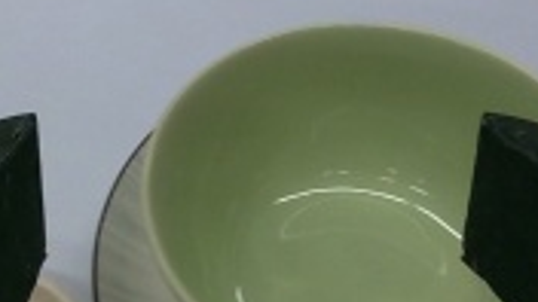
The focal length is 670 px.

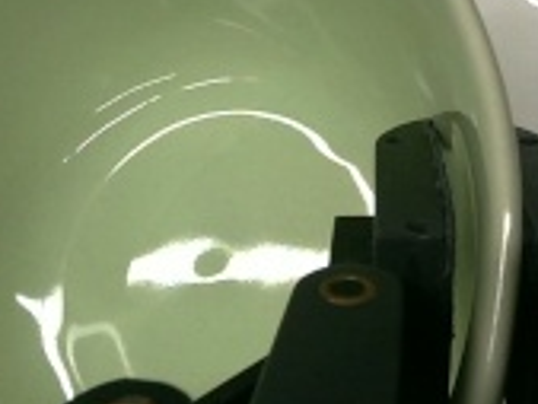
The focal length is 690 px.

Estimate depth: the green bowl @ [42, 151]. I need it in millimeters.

131 mm

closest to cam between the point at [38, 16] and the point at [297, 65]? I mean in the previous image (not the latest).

The point at [297, 65]

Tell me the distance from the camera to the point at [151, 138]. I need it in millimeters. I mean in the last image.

136 mm

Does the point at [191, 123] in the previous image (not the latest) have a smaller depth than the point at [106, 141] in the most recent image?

Nope

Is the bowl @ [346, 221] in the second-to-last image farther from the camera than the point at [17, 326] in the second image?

Yep

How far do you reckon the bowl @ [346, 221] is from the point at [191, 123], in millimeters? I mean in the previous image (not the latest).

71 mm

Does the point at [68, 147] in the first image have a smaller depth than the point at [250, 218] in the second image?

Nope

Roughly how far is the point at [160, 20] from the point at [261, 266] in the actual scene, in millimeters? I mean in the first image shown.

162 mm

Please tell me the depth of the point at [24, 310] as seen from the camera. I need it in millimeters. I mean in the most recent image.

129 mm

